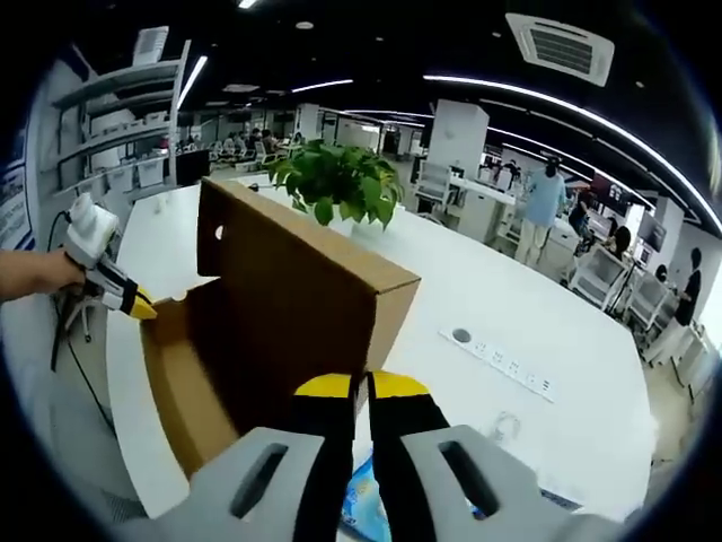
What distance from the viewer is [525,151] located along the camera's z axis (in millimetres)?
4468

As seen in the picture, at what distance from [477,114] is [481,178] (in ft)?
5.077

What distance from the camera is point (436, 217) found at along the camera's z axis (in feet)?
11.339

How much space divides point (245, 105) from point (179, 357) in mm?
7021

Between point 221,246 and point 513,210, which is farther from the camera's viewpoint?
point 513,210

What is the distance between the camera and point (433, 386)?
32.1cm

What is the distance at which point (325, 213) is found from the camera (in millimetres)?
534

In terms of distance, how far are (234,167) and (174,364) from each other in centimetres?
615.1

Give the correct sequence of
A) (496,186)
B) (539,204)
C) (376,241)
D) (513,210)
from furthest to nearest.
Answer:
(496,186)
(513,210)
(539,204)
(376,241)

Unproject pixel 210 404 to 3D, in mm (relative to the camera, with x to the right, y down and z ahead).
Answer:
(-202, 183, 229)

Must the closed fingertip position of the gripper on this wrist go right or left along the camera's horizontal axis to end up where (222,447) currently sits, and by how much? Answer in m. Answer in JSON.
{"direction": "left", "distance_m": 0.178}

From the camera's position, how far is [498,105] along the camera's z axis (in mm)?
3568

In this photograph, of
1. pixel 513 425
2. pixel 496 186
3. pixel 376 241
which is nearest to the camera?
pixel 513 425

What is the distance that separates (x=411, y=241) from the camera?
0.797 metres

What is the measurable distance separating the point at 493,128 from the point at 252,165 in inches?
237.73

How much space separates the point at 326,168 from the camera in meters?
0.520

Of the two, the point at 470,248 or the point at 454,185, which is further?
the point at 454,185

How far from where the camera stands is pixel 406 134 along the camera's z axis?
544.7 cm

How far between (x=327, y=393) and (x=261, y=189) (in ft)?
4.248

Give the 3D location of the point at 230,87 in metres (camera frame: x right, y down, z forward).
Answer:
(-3.351, -4.571, 4.055)

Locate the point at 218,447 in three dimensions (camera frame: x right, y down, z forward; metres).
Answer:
(-0.172, 0.216, 0.182)

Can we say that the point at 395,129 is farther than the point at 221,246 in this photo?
Yes

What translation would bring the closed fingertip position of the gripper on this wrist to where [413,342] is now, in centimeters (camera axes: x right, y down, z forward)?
(7.9, 7.8, 27.2)

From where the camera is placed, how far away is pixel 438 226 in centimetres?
99.1

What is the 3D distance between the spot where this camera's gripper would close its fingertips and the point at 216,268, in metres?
0.307

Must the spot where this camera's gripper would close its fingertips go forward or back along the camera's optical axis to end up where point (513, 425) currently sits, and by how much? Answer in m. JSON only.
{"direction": "forward", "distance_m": 0.023}

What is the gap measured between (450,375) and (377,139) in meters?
6.406
